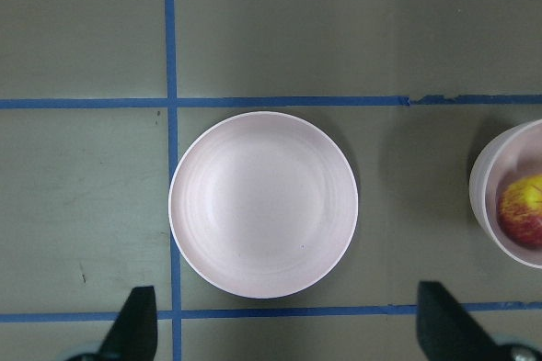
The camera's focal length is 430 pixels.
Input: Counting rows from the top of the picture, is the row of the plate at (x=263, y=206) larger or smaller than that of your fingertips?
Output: The row number is smaller for the plate at (x=263, y=206).
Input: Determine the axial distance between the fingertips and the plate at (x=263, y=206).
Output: Estimated 30.9 centimetres.
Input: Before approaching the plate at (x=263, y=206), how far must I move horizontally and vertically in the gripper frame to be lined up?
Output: Go 0.2 centimetres right and 4.7 centimetres down.
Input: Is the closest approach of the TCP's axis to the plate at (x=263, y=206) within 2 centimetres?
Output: no
